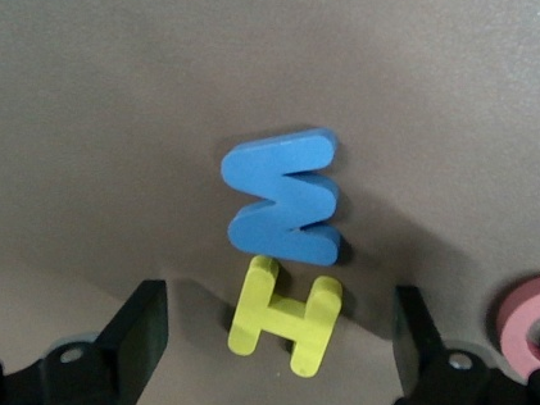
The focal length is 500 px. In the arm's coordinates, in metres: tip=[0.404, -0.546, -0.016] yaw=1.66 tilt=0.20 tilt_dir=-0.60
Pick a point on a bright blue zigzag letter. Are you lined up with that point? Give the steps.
Bright blue zigzag letter: pixel (285, 227)
Where the gripper would land: (279, 317)
Offset right in the picture: about 0.006 m
Offset up in the picture: about 0.040 m
Picture right, in the arm's axes = (cos(yaw), sin(yaw)) = (cos(1.66), sin(1.66)) = (-0.089, 0.996)
Picture up, in the arm's axes = (-sin(yaw), cos(yaw)) = (-0.996, -0.089)
Move = offset right * picture right + offset up * picture up = 0.006 * (-0.089, 0.996) + 0.040 * (-0.996, -0.089) = (-0.040, 0.002) m
New position = tip + move = (0.404, -0.546) + (-0.040, 0.002) = (0.364, -0.544) m
Distance to move = sqrt((-0.040)^2 + 0.002^2) = 0.040 m
Lined up (within 0.02 m)? 0.040 >= 0.02, so no
